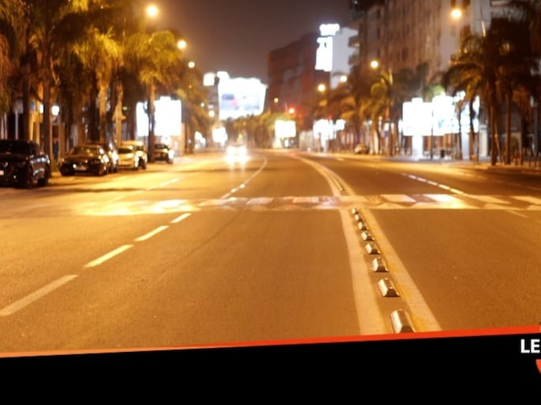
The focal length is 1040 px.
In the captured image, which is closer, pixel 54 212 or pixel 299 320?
pixel 299 320

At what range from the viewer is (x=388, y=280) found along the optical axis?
37.8ft

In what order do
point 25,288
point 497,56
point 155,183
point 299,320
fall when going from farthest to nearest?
point 497,56 > point 155,183 > point 25,288 > point 299,320

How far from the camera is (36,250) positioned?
15.6 metres

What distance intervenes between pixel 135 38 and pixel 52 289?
56.4 metres

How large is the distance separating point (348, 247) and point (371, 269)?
2.63m

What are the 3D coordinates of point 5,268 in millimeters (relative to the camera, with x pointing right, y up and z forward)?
(-3372, -840, 13339)

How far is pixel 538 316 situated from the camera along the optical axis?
361 inches

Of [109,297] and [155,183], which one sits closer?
[109,297]

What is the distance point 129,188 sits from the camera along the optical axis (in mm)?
38581

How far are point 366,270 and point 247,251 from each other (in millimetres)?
2911

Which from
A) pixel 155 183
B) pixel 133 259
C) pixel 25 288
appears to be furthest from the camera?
pixel 155 183

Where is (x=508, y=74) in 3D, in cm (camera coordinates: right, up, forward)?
(1509, 812, 6554)

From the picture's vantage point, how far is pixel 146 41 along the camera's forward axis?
6908 cm

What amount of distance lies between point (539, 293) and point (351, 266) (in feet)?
9.88

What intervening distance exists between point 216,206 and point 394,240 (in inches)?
378

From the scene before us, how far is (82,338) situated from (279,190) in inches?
1005

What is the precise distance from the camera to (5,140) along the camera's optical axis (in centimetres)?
4161

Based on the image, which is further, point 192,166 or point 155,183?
point 192,166

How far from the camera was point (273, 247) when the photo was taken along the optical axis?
1569 centimetres

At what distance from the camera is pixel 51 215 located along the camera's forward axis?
2369cm

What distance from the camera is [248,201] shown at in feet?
91.1

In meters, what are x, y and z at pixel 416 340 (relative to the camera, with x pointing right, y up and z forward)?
(1.12, -1.06, 8.01)
